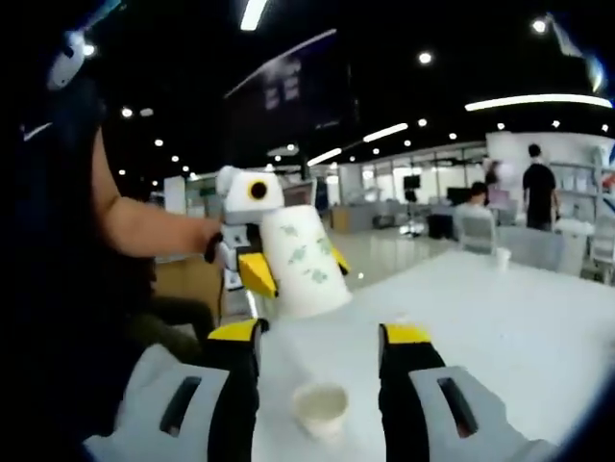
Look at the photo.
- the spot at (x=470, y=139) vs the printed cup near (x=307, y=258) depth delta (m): 3.49
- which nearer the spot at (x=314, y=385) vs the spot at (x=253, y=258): spot at (x=253, y=258)
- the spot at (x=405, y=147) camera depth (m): 5.09
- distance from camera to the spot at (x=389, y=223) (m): 5.59
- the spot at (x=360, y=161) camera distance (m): 5.58
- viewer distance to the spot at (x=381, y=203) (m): 5.58
